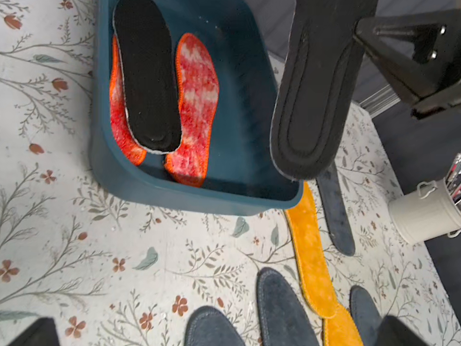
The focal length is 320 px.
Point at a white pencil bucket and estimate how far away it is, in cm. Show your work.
Position in the image: (425, 213)
Edge pixels: (400, 233), (452, 200)
Apparent span = sqrt((452 - 400)**2 + (233 - 200)**2) = 62 px
Actual span ~ 11.2 cm
Distance from the camera = focal length * actual span / apparent span = 320 * 11.2 / 62 = 57.8 cm
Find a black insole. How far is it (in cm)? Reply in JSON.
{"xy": [146, 52], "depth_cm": 38.4}
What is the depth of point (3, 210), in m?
0.24
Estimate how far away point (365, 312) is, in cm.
45.6
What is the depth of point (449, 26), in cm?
24.8
